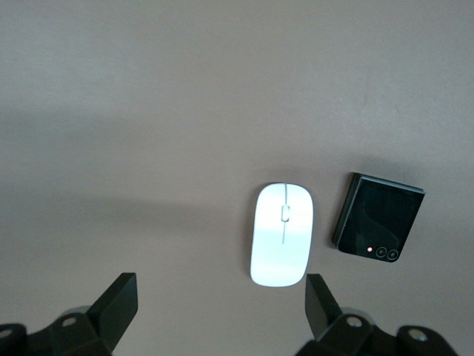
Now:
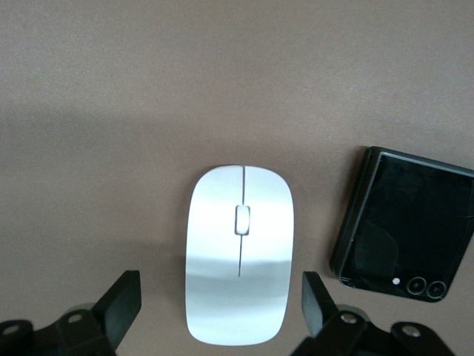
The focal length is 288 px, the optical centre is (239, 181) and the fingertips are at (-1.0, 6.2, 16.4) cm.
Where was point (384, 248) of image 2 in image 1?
[363, 230]
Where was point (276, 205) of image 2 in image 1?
[304, 205]
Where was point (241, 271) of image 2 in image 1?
[284, 241]
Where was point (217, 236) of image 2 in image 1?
[271, 221]
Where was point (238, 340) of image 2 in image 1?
[278, 283]
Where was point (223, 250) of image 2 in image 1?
[274, 229]
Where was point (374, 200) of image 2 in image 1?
[357, 203]
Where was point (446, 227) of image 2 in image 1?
[397, 218]
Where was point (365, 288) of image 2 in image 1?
[352, 253]
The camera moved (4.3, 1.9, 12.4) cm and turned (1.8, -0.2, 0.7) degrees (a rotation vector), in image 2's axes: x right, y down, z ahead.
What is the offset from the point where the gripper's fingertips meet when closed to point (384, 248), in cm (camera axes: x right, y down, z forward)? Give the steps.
In image 1: (363, 230)
Lens distortion: small, but the parallax is too slight for a reliable depth
Depth ≈ 16.6 cm
Right of the camera = (x − centre x) × depth ÷ focal length = (384 − 239) × 16.6 ÷ 288 = 8.4 cm
Down from the camera = (y − centre y) × depth ÷ focal length = (248 − 181) × 16.6 ÷ 288 = 3.9 cm
From the fingertips = (right, down, depth) − fingertips = (8.4, 3.9, 16.6) − (-1.0, 6.2, 16.4) = (9.4, -2.3, 0.2) cm
If I closed now, would that point be between the fingertips? no
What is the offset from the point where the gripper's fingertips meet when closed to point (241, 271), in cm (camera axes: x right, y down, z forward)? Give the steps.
In image 1: (284, 241)
Lens distortion: small
With the camera's turn undone = (284, 241) rotated by (-1.8, 0.2, -0.7) degrees = (286, 250)
Disparity in x = 286 − 241 = 45 px
Pixels from centre = 286 − 239 = 47 px
Depth = (focal length × move right − pixels from centre × move ahead) ÷ disparity = (288 × 4.3 − 47 × 12.4) ÷ 45 = (1238.4 − 582.8) ÷ 45 = 655.6 ÷ 45 = 14.6 cm
Right of the camera = (x − centre x) × depth ÷ focal length = (241 − 239) × 14.6 ÷ 288 = 0.1 cm
Down from the camera = (y − centre y) × depth ÷ focal length = (271 − 181) × 14.6 ÷ 288 = 4.6 cm
From the fingertips = (right, down, depth) − fingertips = (0.1, 4.6, 14.6) − (-1.0, 6.2, 16.4) = (1.1, -1.6, -1.8) cm
If I closed now, would that point be between the fingertips? maybe
